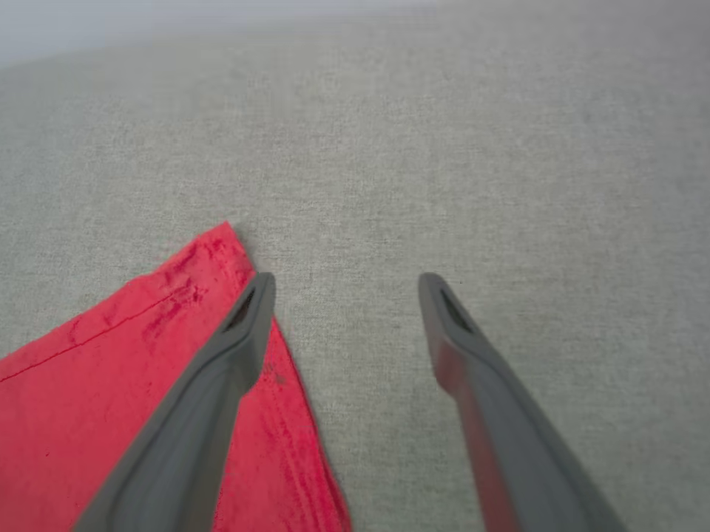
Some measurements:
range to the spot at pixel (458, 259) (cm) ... 19
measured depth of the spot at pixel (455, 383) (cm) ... 8
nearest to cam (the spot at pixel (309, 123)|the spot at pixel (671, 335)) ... spot at pixel (671, 335)
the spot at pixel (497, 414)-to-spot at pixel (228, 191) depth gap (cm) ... 15
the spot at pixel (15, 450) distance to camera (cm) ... 17
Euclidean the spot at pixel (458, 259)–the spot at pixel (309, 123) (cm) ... 13
